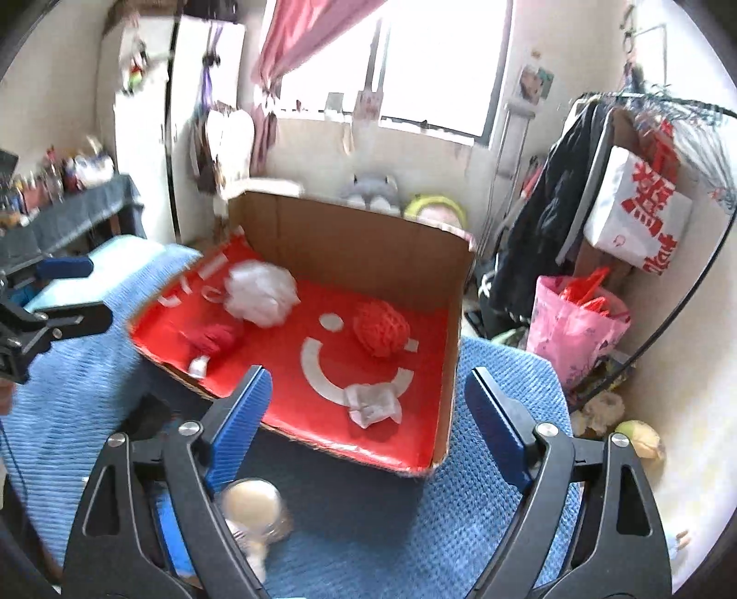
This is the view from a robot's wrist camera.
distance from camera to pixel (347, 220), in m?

About 0.380 meters

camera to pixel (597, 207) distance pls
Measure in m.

About 0.630 meters

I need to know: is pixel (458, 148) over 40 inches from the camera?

Yes

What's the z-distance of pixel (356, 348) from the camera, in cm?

About 35.7 centimeters

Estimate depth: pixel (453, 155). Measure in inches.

About 60.6 inches

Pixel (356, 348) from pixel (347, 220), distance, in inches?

About 6.8 inches

